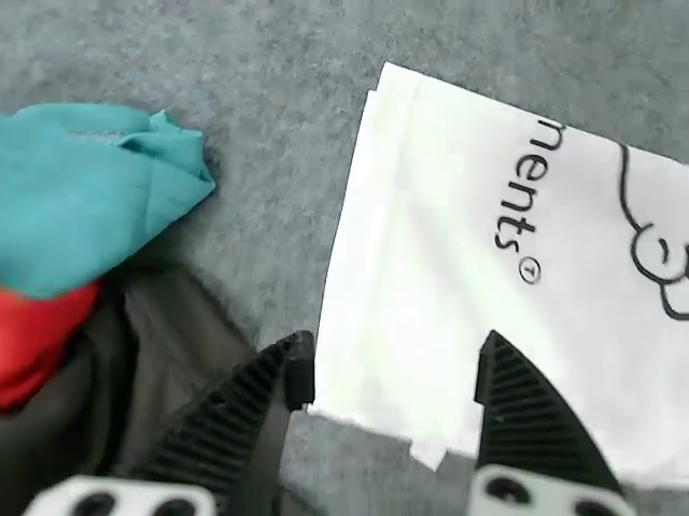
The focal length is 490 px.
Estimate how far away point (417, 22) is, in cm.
20.1
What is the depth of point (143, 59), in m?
0.20
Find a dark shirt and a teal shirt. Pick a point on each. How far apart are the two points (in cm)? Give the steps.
Dark shirt: pixel (151, 355), depth ≈ 18.6 cm
Teal shirt: pixel (87, 183), depth ≈ 17.2 cm
Difference across the image ≈ 6.5 cm
Depth difference = 18.6 − 17.2 = 1.4 cm
Straight-line distance = √(difference across the image² + depth difference²) = √(6.5² + 1.4²) = 6.6 cm
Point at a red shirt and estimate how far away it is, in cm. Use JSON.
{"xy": [37, 332], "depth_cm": 16.4}
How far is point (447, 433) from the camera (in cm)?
21.7
